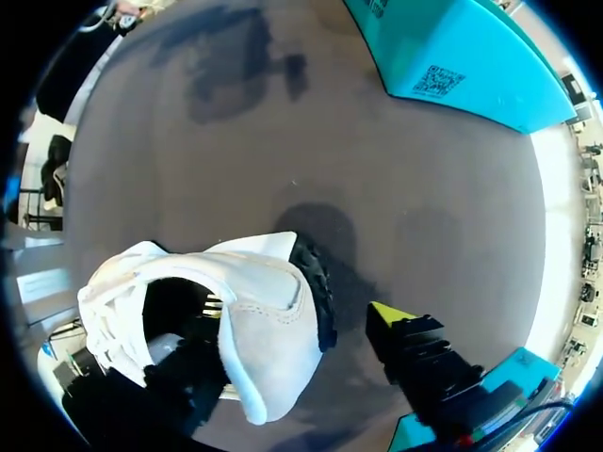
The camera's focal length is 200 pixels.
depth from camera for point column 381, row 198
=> About 15.8 centimeters
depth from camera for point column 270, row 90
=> About 15.3 centimeters
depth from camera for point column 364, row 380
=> About 16.4 centimeters
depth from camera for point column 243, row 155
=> About 15.5 centimeters
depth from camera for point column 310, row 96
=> About 15.4 centimeters
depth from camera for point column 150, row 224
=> About 15.5 centimeters
